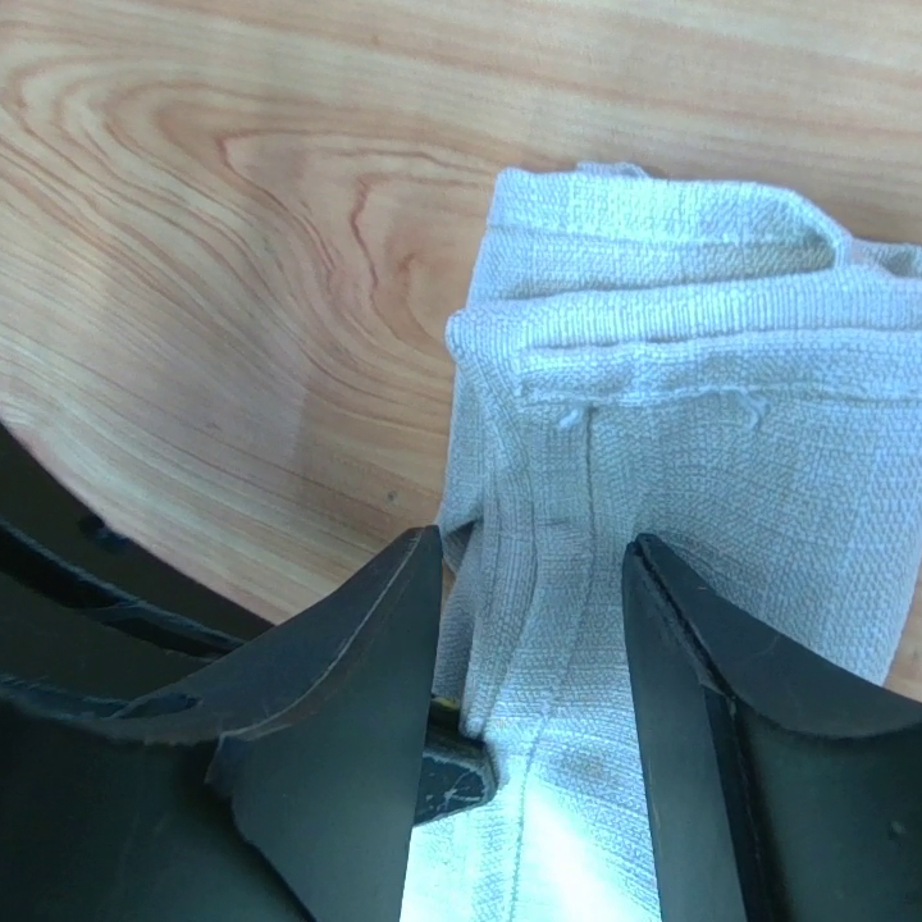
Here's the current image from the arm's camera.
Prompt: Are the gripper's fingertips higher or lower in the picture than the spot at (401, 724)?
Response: Higher

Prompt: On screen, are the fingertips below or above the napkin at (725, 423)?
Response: Below

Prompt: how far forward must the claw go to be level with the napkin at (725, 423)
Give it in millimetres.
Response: 9 millimetres

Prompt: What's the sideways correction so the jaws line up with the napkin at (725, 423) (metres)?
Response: Right by 0.032 metres

